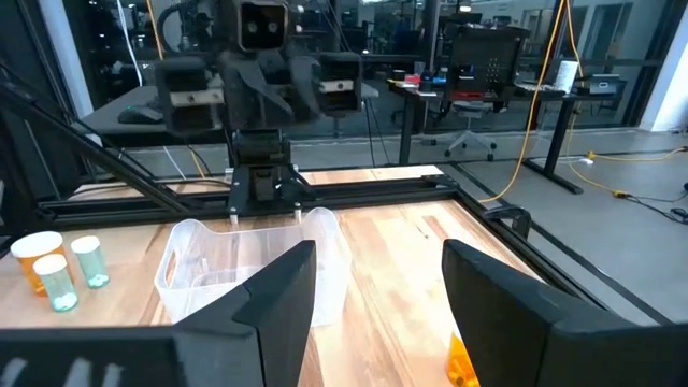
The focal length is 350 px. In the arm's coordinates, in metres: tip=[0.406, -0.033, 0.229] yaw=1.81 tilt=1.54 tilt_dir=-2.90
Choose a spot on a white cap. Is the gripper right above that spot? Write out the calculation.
White cap: pixel (51, 263)
Where the gripper would land: below the image
Offset right in the image ≈ -0.331 m
Offset up in the image ≈ 0.219 m
Image right, in the arm's axes = (cos(yaw), sin(yaw)) = (cos(1.81), sin(1.81)) = (-0.237, 0.972)
Image up, in the arm's axes = (-sin(yaw), cos(yaw)) = (-0.972, -0.237)
Move = offset right · image right + offset up · image up = -0.331 · (-0.237, 0.972) + 0.219 · (-0.972, -0.237) = (-0.134, -0.374) m
Goal = tip + move = (0.406, -0.033) + (-0.134, -0.374) = (0.272, -0.407) m
Length of the move = √((-0.134)² + (-0.374)²) = 0.397 m
Lined up (within 0.02 m)? 0.397 ≥ 0.02, so no
